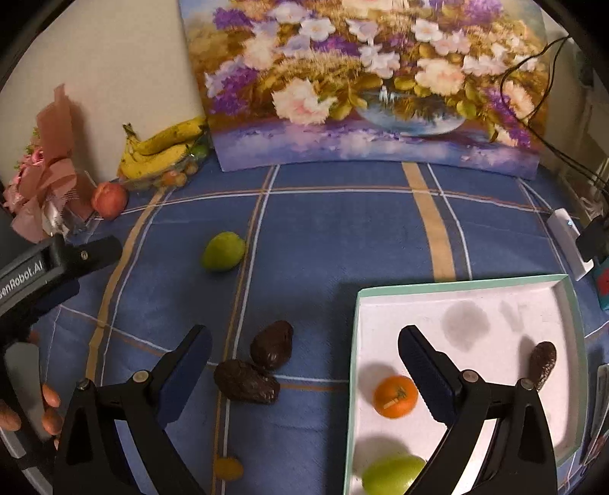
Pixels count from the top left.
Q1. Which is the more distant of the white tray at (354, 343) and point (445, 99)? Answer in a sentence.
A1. When the white tray at (354, 343) and point (445, 99) are compared by camera distance, the farther is point (445, 99).

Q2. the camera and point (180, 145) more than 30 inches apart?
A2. nope

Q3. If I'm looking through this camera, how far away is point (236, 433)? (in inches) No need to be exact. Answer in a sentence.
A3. Relative to the camera, point (236, 433) sits at a depth of 6 inches.

